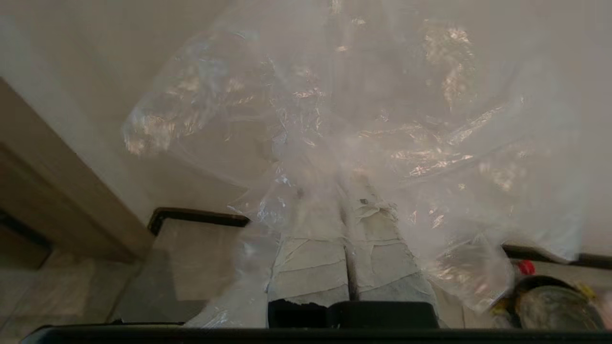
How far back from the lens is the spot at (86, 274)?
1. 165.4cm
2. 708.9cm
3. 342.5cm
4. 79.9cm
4

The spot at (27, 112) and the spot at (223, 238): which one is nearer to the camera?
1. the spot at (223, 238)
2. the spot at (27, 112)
2

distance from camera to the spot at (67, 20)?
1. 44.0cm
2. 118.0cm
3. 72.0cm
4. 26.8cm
1

